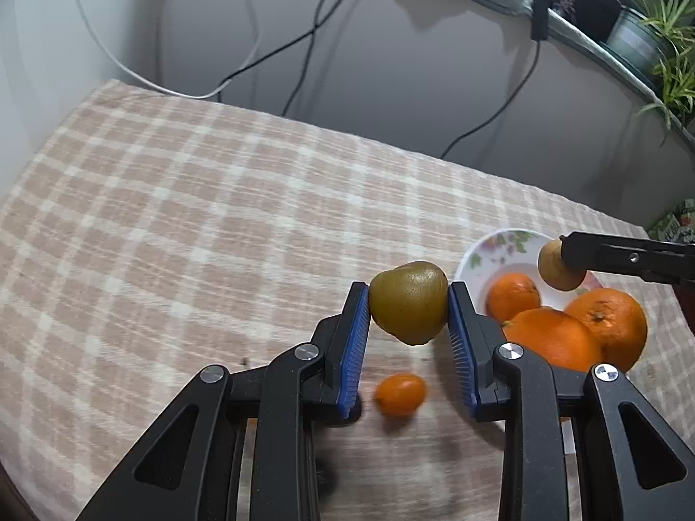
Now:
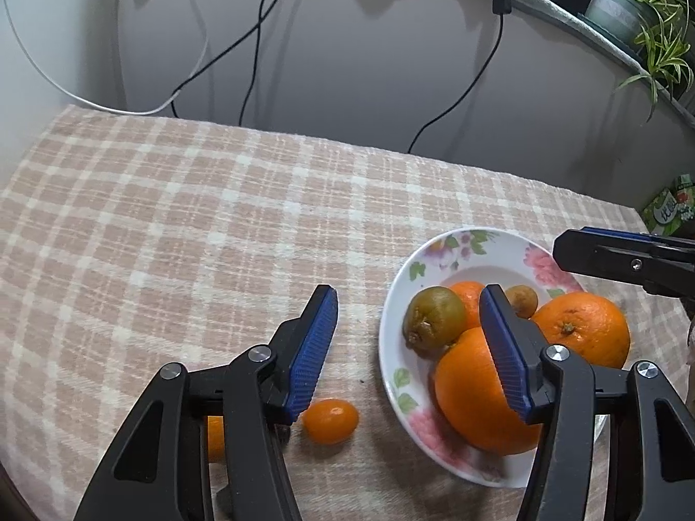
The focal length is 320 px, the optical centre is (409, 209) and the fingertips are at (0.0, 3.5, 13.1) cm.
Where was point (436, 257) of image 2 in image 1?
[488, 251]
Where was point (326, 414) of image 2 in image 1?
[397, 388]
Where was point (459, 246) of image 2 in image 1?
[506, 244]
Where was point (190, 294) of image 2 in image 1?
[258, 273]
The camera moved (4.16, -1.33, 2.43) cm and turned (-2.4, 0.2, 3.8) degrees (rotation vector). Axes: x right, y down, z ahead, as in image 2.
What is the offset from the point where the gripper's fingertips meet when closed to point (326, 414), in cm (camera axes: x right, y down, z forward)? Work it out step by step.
Same point in image 1: (397, 388)
Lens distortion: too large to triangulate
Depth by eye ~ 12.7 cm
Right of the camera ~ -4.0 cm
Down from the camera ~ 9.9 cm
Offset = (right, down, depth) - fingertips = (-4.0, 9.9, 12.7) - (0.0, 3.5, 13.1) = (-4.0, 6.4, -0.4) cm
Between the fingers? no
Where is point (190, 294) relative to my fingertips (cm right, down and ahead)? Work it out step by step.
Same point in image 1: (258, 273)
Lens distortion: too large to triangulate
Depth by eye ~ 15.3 cm
Right of the camera ~ -13.1 cm
Down from the camera ~ 5.1 cm
Offset = (right, down, depth) - fingertips = (-13.1, 5.1, 15.3) - (0.0, 3.5, 13.1) = (-13.1, 1.6, 2.2) cm
Between the fingers? no
